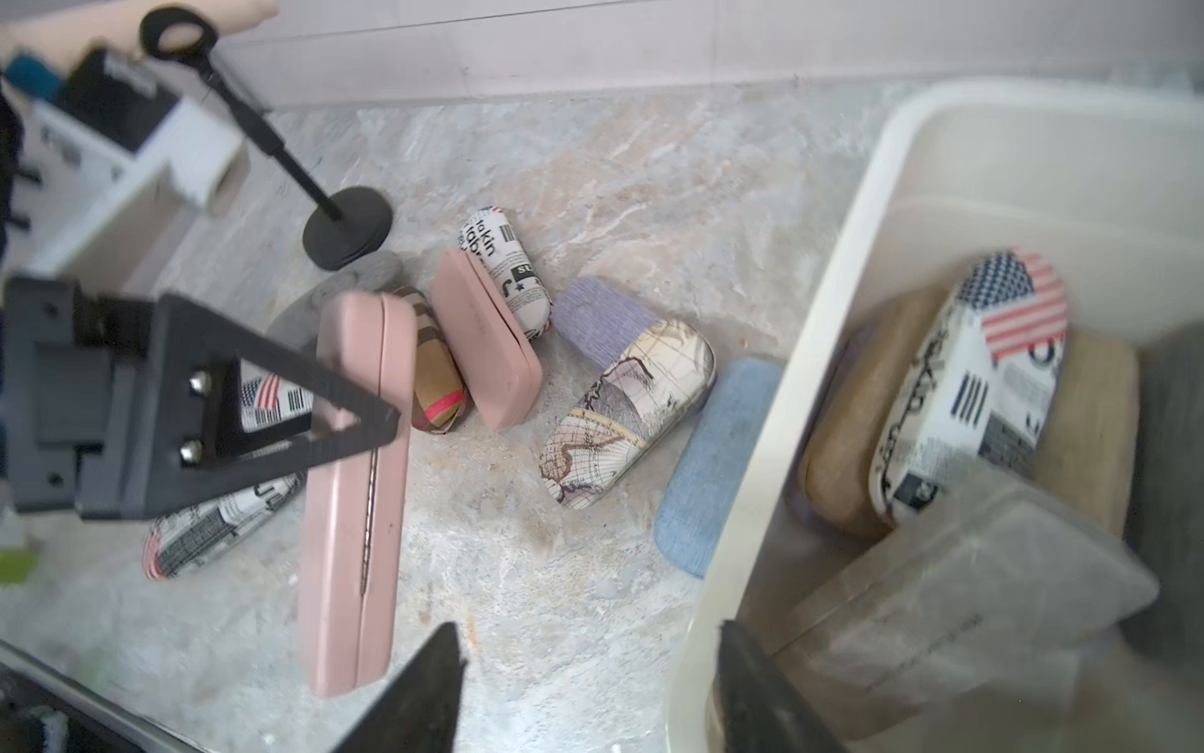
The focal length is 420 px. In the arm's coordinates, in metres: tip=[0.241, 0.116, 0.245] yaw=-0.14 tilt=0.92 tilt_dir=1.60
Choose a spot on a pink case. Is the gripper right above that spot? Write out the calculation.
Pink case: at (370, 325)
Where the gripper would land: (656, 623)
Error right in the image ~ -0.125 m
Error up in the image ~ 0.128 m
Image right, in the arm's axes = (cos(yaw), sin(yaw)) = (cos(-0.14), sin(-0.14)) = (0.990, -0.140)
Image up, in the arm's axes = (-sin(yaw), cos(yaw)) = (0.140, 0.990)
Move = error right * image right + error up * image up = -0.125 * (0.990, -0.140) + 0.128 * (0.140, 0.990) = (-0.106, 0.144) m
New position = tip + move = (0.241, 0.116) + (-0.106, 0.144) = (0.135, 0.260) m
Length of the move = sqrt((-0.106)**2 + 0.144**2) = 0.179 m
Lined up (within 0.02 m)? 0.179 >= 0.02, so no
